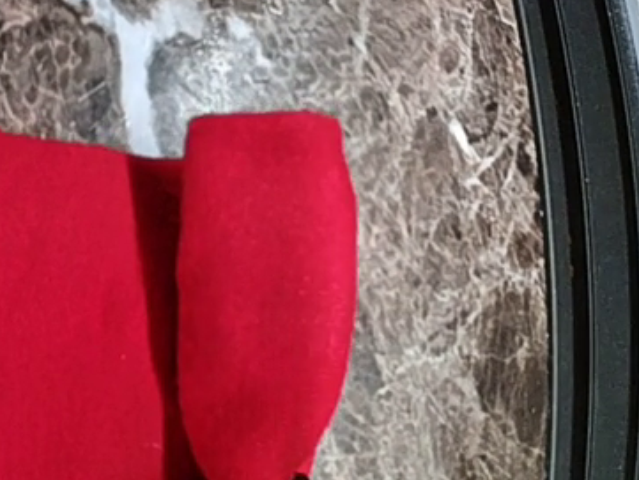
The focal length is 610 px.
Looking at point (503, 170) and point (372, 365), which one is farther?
point (503, 170)

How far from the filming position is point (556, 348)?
0.491ft

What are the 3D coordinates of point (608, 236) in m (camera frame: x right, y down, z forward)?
(0.083, 0.001, 0.162)

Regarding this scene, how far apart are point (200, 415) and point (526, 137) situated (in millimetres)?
105

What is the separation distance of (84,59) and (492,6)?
0.334ft

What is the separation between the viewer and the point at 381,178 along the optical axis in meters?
0.123

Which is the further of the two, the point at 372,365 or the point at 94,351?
the point at 372,365

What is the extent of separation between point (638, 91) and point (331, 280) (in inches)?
5.77

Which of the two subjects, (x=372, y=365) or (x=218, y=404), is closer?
(x=218, y=404)

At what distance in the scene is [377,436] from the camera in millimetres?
121

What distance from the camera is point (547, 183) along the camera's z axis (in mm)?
149

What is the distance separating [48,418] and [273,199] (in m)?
0.047

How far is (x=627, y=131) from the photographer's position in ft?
0.561

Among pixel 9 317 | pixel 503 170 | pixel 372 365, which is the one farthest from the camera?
pixel 503 170

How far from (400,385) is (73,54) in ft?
0.296

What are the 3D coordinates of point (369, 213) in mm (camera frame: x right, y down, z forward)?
(10, -5, 121)

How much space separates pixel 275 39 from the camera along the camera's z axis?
112mm

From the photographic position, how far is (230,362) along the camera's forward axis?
0.082 m

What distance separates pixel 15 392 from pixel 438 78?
106 millimetres

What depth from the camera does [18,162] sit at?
0.083 m

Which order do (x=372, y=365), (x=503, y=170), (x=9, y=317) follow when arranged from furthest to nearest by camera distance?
(x=503, y=170), (x=372, y=365), (x=9, y=317)

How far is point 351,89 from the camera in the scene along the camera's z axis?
0.393 feet

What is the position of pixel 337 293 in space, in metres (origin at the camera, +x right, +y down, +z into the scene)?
(0.002, 0.007, 0.085)
